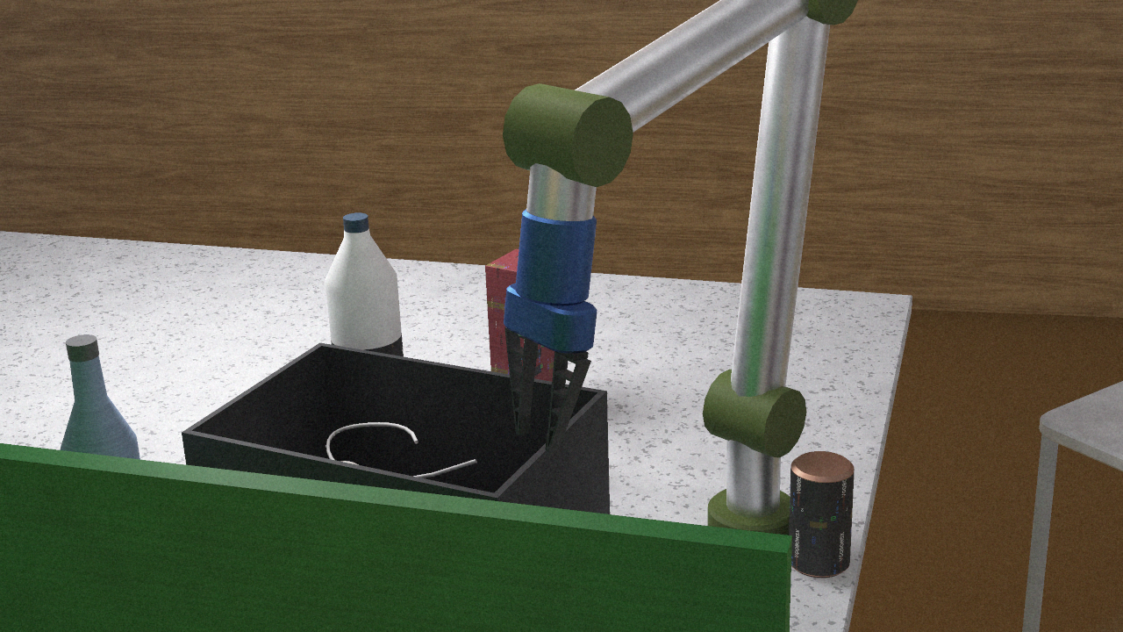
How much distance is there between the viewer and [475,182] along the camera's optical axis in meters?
4.255

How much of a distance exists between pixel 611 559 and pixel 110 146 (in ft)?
12.697

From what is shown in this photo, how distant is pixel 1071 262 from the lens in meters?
4.011

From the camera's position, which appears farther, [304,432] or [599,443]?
[304,432]

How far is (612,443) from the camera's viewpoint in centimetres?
187.5

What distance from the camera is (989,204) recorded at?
13.102 ft

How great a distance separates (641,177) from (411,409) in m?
2.497

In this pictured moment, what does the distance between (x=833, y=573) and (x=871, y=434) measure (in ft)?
1.160

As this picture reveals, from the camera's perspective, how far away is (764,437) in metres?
1.554

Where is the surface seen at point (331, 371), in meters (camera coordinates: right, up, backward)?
(-0.279, -0.067, -1.776)

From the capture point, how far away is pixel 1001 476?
10.603ft

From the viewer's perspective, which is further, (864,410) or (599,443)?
(864,410)

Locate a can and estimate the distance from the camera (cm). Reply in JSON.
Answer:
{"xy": [821, 513], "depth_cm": 153.3}

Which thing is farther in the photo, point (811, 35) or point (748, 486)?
point (748, 486)

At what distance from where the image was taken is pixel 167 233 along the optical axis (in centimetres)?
451.2

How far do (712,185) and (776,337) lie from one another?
2.606m

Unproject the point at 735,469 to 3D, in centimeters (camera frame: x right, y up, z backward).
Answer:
(19.1, -16.8, -160.9)

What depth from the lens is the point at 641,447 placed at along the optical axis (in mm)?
1863
